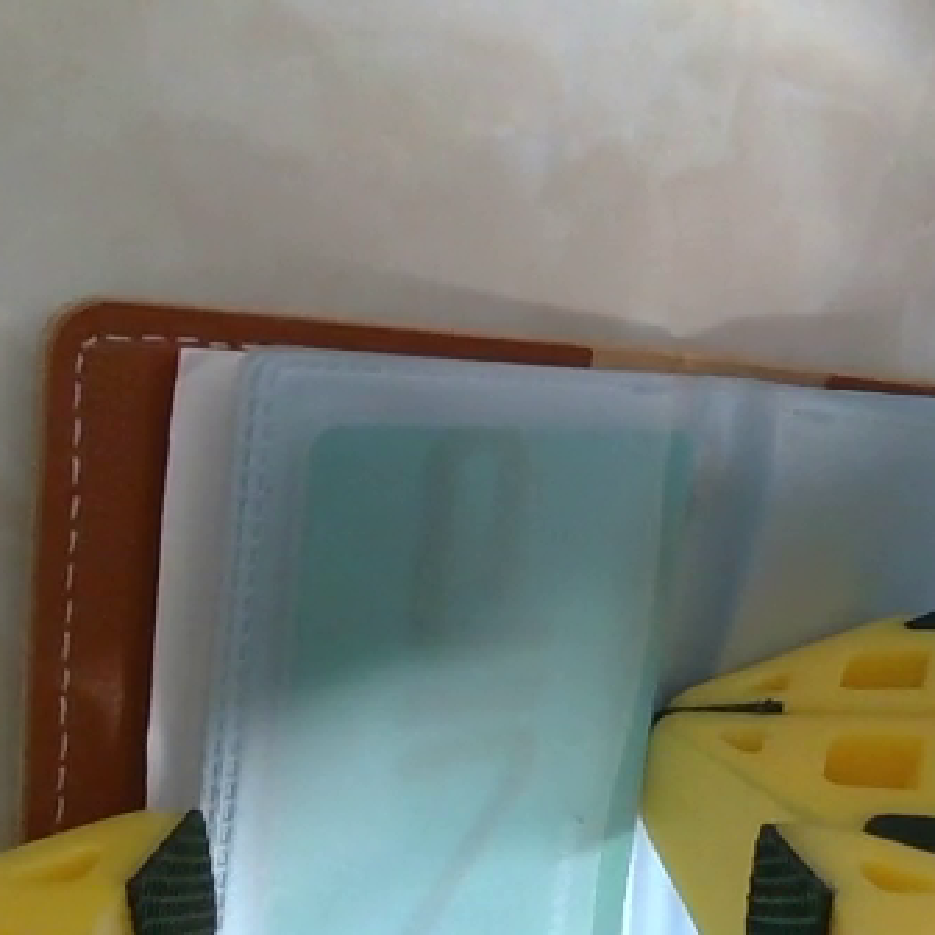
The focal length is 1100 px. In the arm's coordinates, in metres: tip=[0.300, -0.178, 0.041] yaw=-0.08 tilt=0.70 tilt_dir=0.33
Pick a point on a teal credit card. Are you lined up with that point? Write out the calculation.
Teal credit card: at (446, 719)
Where the gripper would land if lowered vertically: (374, 793)
Error right in the picture ≈ 0.009 m
Error up in the picture ≈ 0.006 m
Picture right, in the arm's axes = (cos(yaw), sin(yaw)) = (cos(-0.08), sin(-0.08)) = (0.997, -0.080)
Picture up, in the arm's axes = (-sin(yaw), cos(yaw)) = (0.080, 0.997)
Move = error right · picture right + error up · picture up = 0.009 · (0.997, -0.080) + 0.006 · (0.080, 0.997) = (0.009, 0.005) m
Target = tip + move = (0.300, -0.178) + (0.009, 0.005) = (0.309, -0.173) m
Length of the move = √(0.009² + 0.005²) = 0.010 m
Lined up (within 0.02 m)? 0.010 < 0.02, so yes
